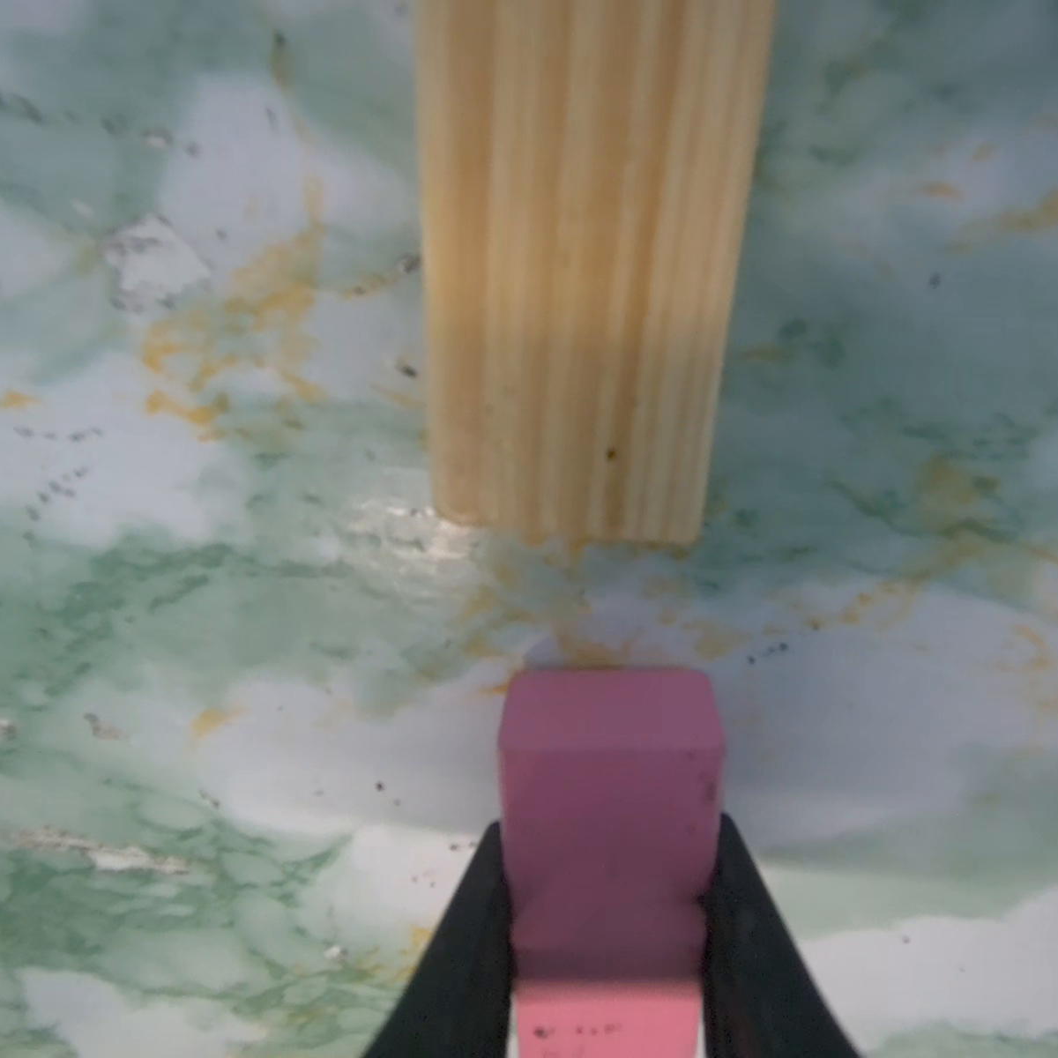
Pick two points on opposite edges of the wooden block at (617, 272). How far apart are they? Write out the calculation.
True span ≈ 2.9 cm
Endpoints: (423, 272), (736, 272)
Span in pixels = 736 − 423 = 313 px
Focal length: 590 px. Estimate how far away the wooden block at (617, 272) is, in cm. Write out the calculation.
Distance from the camera = focal length × true span ÷ span in pixels = 590 × 2.9 ÷ 313 = 5.5 cm
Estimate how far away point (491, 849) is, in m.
0.083
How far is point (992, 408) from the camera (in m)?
0.070
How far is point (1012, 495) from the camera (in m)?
0.074
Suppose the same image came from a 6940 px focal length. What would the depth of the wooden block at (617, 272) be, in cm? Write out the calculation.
Distance from the camera = focal length × true span ÷ span in pixels = 6940 × 2.9 ÷ 313 = 64.3 cm
